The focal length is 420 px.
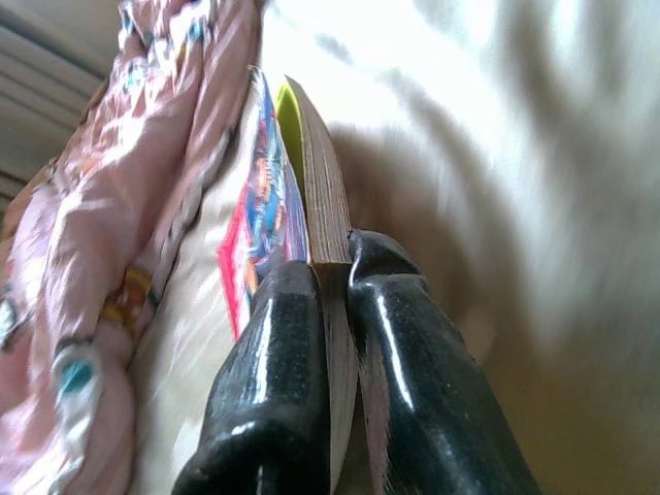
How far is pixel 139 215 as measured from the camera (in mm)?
408

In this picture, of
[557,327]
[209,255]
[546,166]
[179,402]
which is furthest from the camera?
[209,255]

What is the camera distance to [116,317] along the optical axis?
1.203 feet

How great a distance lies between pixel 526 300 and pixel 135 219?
14.77 inches

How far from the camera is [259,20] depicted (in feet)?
1.671

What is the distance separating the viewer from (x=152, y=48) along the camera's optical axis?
83.4 cm

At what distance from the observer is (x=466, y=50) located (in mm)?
206

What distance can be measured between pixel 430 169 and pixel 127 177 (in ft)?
1.094

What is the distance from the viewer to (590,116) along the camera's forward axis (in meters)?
0.141

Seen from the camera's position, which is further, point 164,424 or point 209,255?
point 209,255

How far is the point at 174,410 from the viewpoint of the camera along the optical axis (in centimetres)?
28.8

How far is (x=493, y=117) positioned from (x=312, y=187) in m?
0.091

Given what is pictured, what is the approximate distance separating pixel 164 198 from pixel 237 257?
0.711 ft

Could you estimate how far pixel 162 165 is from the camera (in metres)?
0.430

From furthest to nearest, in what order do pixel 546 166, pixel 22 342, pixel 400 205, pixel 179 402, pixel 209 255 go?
1. pixel 22 342
2. pixel 209 255
3. pixel 179 402
4. pixel 400 205
5. pixel 546 166

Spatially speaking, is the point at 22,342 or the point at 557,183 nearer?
the point at 557,183

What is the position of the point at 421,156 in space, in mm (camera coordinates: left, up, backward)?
(-46, 44, -200)

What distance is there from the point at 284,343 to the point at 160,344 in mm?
324

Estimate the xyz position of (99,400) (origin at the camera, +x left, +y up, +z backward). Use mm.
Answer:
(165, -112, -298)

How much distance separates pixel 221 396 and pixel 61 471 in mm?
290

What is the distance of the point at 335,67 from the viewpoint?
1.047 feet

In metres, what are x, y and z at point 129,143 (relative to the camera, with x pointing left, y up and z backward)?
(0.206, 0.106, -0.426)

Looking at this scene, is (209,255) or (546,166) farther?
(209,255)
